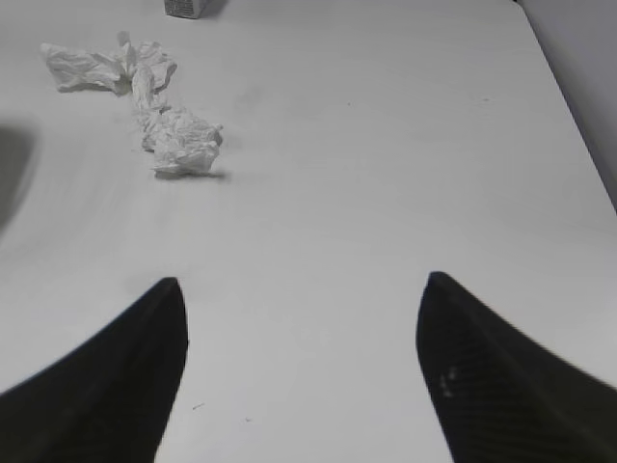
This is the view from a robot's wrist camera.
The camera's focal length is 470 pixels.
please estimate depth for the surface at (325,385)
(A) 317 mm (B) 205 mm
(A)
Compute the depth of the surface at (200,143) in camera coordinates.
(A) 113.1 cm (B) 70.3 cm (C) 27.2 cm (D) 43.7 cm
(D)
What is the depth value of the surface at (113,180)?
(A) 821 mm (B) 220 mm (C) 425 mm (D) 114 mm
(C)
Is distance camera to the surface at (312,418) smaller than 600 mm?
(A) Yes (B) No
(A)
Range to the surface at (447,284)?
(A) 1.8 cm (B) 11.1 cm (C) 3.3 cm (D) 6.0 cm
(B)
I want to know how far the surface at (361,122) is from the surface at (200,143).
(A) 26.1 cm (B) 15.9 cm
(B)
